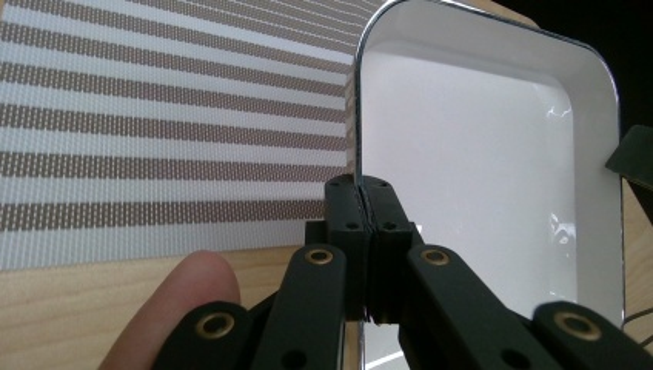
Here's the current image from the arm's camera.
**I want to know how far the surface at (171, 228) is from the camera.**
15.5 cm

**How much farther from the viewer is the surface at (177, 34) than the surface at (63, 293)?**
7.5 cm

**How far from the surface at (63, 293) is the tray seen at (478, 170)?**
17.8 cm

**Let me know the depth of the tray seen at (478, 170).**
15.1 cm

